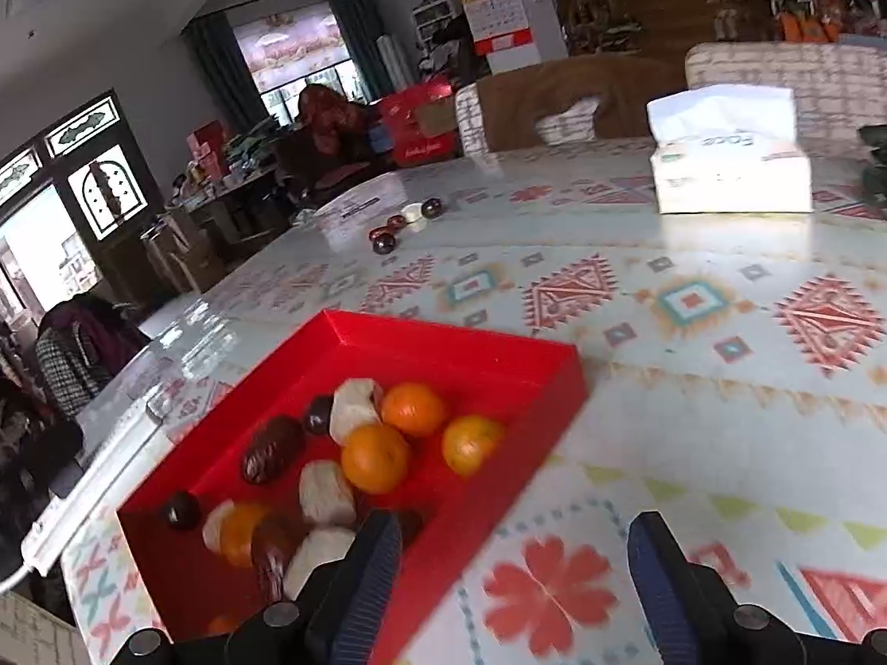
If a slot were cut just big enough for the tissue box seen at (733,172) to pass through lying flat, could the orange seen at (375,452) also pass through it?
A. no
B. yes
B
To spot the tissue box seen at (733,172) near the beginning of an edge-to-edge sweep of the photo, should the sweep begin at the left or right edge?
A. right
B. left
A
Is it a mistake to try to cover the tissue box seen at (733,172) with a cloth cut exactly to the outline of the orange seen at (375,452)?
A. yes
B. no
A
